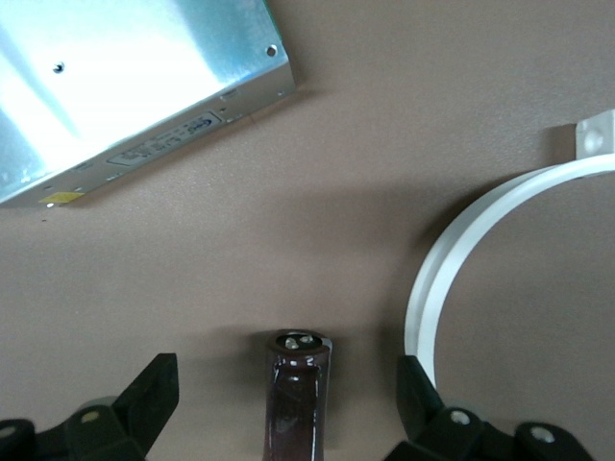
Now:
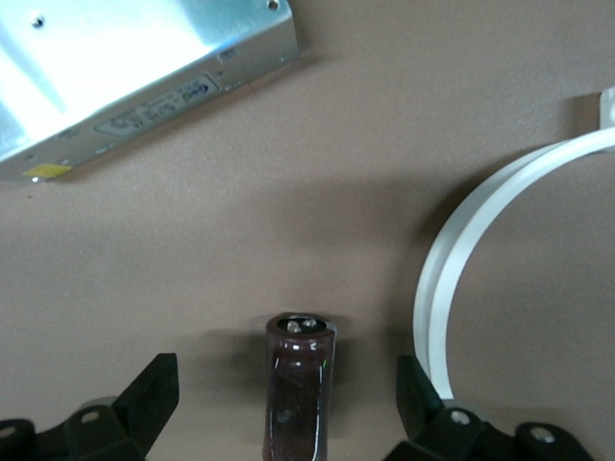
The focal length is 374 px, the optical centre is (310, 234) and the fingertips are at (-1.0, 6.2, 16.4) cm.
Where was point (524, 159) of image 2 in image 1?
[508, 184]
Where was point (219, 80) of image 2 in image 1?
[222, 114]
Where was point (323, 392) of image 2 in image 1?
[319, 403]
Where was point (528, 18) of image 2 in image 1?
[507, 56]
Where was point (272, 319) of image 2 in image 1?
[271, 333]
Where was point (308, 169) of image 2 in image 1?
[305, 194]
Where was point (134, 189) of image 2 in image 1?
[141, 213]
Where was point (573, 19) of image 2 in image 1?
[548, 57]
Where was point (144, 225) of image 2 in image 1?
[151, 246]
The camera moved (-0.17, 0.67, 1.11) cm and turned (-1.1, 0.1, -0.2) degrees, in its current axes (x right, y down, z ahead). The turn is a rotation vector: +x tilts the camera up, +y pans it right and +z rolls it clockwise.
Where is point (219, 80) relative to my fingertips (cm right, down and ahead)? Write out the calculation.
Match in image 1: (222, 114)
Lens distortion: small
Corrected for the turn = (222, 114) rotated by (1.1, -0.1, 0.2) degrees = (221, 106)
Parallax in y = 106 - 80 = 26 px
Pixels from centre = 106 - 234 = -128 px
Depth = (focal length * move down - pixels from centre * move ahead) / parallax = (374 * 0.67 - (-128) * 1.11) / 26 = (250.58 - (-142.08)) / 26 = 392.66 / 26 = 15.1 cm
Right of the camera = (x - centre x) * depth / focal length = (219 - 310) * 15.1 / 374 = -3.7 cm
Down from the camera = (y - centre y) * depth / focal length = (80 - 234) * 15.1 / 374 = -6.2 cm
Offset = (right, down, depth) - fingertips = (-3.7, -6.2, 15.1) - (-1.0, 6.2, 16.4) = (-2.7, -12.4, -1.3) cm
Between the fingers? no
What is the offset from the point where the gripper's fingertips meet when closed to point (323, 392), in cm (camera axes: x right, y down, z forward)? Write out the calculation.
Match in image 1: (319, 403)
Lens distortion: small
Corrected for the turn = (319, 403) rotated by (1.1, -0.1, 0.2) degrees = (318, 394)
Parallax in x = 318 - 323 = -5 px, too small to triangulate
Depth by eye: about 15.4 cm
Right of the camera = (x - centre x) * depth / focal length = (323 - 310) * 15.4 / 374 = 0.5 cm
Down from the camera = (y - centre y) * depth / focal length = (392 - 234) * 15.4 / 374 = 6.5 cm
Offset = (right, down, depth) - fingertips = (0.5, 6.5, 15.4) - (-1.0, 6.2, 16.4) = (1.5, 0.3, -1.0) cm
Between the fingers? yes
